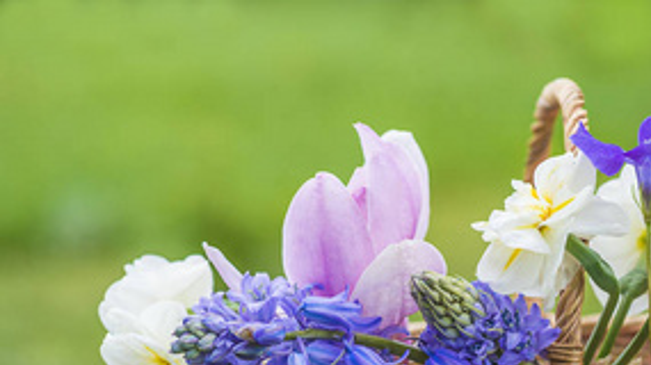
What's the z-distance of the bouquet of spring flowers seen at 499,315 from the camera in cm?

Its depth is about 55.6 cm.

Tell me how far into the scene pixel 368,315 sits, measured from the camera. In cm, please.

56.9 cm from the camera.

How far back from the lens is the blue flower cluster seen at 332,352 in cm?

54.5 cm from the camera.

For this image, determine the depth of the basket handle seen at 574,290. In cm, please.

Looks like 56.9 cm.

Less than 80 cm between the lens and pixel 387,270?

yes

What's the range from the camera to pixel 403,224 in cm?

Depth: 57.9 cm.

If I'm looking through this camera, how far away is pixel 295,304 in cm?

The camera is 55.0 cm from pixel 295,304.

